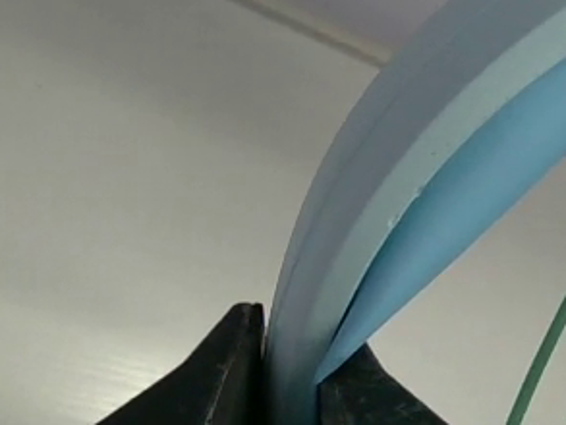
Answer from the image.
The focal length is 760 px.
Which is closer: the headband at <470, 132>, point <418, 313>? Format: JSON -> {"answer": "headband at <470, 132>"}
What is the direct line distance between point <503, 230> and the headband at <470, 132> (centimetres)? A rough figure will do. Format: JSON -> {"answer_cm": 48}
Find how much deeper point <43, 317> is than point <555, 10> in this image. Give it in centimetres. A rough figure will do. Format: JSON -> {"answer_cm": 31}
